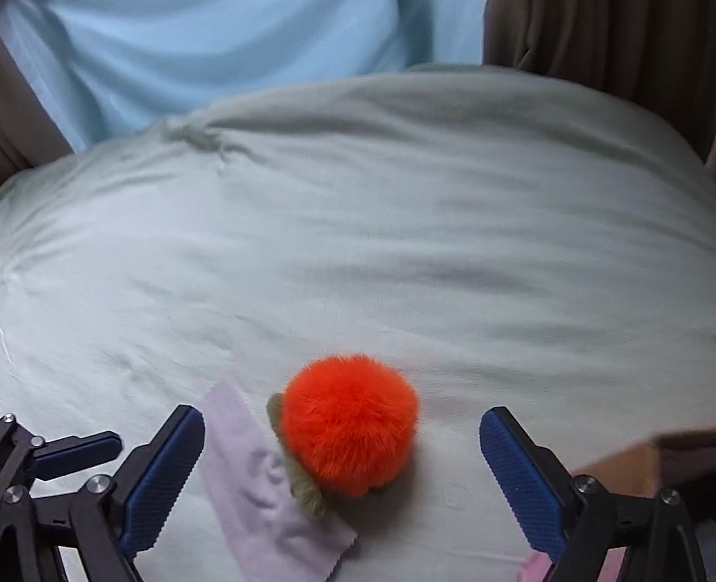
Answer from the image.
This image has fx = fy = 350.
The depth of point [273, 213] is 31.2 centimetres.
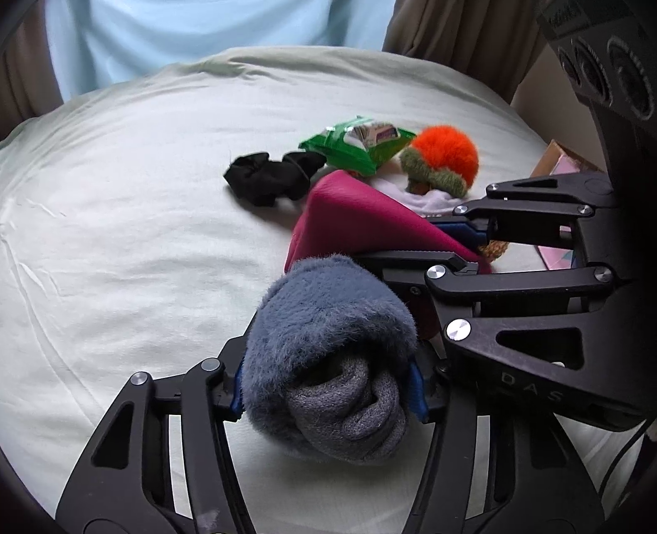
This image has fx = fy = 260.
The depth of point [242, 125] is 25.7 centimetres.
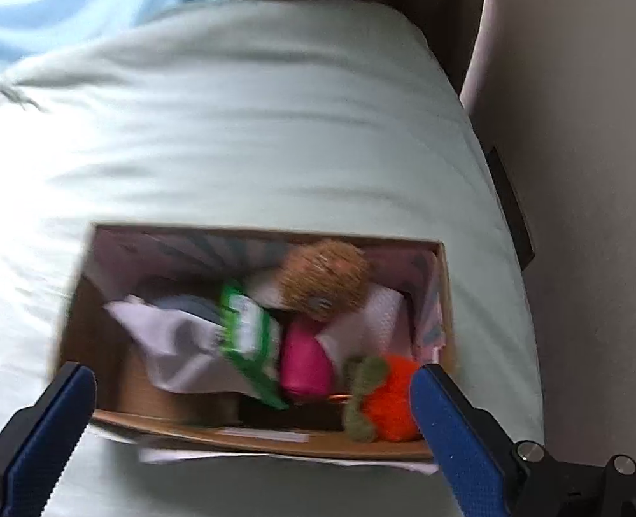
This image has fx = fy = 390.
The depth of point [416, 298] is 35.6 centimetres.
